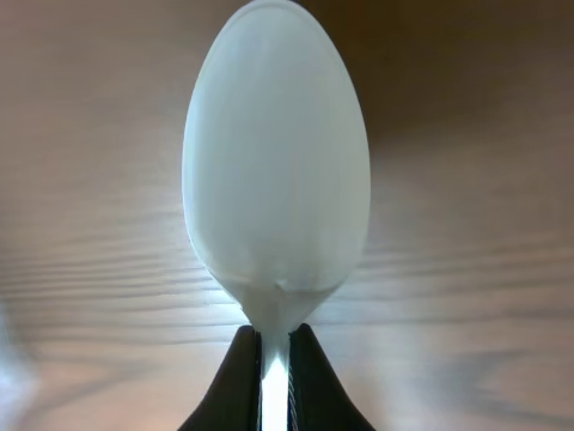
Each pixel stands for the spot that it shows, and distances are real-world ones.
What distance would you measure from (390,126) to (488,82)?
0.031 metres

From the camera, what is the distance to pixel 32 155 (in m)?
0.149

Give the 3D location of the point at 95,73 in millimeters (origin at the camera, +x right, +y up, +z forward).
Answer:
(-67, 50, 132)

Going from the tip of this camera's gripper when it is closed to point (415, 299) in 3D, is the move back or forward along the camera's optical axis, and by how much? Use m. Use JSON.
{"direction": "forward", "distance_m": 0.061}

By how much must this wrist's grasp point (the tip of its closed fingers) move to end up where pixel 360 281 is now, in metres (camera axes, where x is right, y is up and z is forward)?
(0.034, 0.008, 0.061)

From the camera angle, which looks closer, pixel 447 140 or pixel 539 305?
pixel 447 140

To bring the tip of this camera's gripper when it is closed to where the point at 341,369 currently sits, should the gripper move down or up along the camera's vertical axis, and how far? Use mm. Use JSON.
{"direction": "down", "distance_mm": 35}

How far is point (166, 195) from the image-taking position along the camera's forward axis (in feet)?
0.491

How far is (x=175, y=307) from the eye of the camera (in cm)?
17.4

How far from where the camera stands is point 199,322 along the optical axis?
6.96 inches

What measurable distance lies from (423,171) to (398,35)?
0.044 meters

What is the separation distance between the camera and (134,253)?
16.4 centimetres

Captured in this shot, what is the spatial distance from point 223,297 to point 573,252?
0.437 ft

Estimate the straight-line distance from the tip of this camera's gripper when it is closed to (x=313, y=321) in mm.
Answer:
76

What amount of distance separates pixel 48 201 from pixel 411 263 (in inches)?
5.91

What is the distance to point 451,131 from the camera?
0.127 m

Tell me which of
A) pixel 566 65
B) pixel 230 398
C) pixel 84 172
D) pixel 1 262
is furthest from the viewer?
pixel 1 262

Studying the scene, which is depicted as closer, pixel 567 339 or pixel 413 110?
pixel 413 110

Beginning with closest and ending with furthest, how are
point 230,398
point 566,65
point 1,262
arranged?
point 230,398 → point 566,65 → point 1,262

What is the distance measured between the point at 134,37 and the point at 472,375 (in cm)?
18.7

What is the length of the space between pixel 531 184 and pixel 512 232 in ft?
0.060

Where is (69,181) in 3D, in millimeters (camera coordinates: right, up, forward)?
(-88, 14, 152)

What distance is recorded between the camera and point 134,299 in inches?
6.91

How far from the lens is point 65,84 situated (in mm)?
135

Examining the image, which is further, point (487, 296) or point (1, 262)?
point (1, 262)

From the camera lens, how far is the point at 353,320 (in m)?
0.165

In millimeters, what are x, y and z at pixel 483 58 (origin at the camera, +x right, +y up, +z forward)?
(58, 46, 116)
